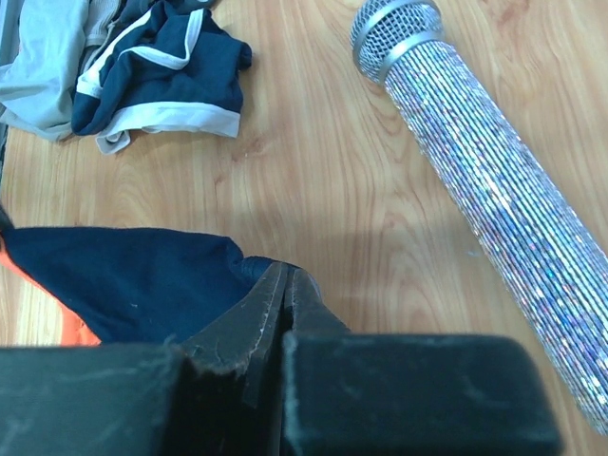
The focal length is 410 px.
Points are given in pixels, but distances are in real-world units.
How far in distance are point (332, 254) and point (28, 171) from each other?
32.3 cm

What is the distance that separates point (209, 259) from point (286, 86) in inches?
6.07

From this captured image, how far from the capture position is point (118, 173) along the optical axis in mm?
334

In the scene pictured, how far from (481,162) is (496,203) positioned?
0.02 meters

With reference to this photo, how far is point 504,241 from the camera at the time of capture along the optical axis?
0.17 m

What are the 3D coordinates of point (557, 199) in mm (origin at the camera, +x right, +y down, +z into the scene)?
(107, -12, 170)

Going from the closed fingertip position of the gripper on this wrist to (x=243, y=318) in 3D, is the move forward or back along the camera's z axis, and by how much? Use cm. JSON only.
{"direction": "back", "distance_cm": 5.5}

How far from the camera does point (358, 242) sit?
236 mm

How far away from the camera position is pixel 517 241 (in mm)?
169

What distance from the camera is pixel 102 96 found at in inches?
11.57

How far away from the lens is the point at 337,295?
0.23m

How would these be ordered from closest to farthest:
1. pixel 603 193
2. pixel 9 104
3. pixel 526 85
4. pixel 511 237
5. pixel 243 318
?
pixel 243 318 → pixel 511 237 → pixel 603 193 → pixel 526 85 → pixel 9 104

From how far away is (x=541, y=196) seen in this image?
17.0 centimetres

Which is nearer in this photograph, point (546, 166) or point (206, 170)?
point (546, 166)

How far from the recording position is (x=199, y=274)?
0.18 metres

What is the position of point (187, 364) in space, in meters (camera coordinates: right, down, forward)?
(-0.011, 0.013, 0.039)

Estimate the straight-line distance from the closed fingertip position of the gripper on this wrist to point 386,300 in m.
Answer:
0.09

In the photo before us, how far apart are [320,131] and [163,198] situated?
0.427ft

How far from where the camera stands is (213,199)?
287 mm

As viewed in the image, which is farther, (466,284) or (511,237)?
(466,284)

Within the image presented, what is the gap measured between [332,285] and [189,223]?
0.12 meters

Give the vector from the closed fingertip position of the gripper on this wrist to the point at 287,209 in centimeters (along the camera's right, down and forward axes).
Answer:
(-0.5, -2.9, 11.1)

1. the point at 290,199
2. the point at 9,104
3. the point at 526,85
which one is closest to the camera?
the point at 526,85

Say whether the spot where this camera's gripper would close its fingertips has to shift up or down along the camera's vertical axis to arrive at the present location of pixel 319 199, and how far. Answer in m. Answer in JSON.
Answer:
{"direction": "up", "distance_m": 0.035}

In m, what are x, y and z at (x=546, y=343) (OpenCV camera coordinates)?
(0.100, 0.047, 0.166)

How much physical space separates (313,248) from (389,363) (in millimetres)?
214

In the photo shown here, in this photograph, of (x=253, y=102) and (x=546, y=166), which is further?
(x=253, y=102)
